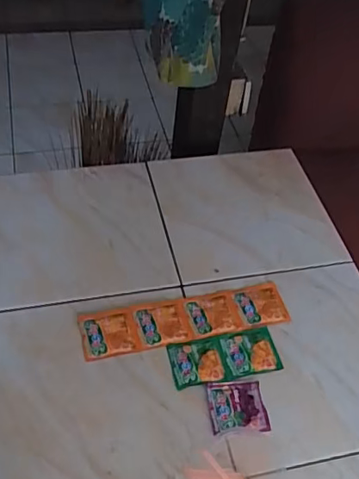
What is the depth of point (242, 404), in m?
0.69
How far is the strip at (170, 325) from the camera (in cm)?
76.2
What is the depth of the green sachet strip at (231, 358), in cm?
73.0
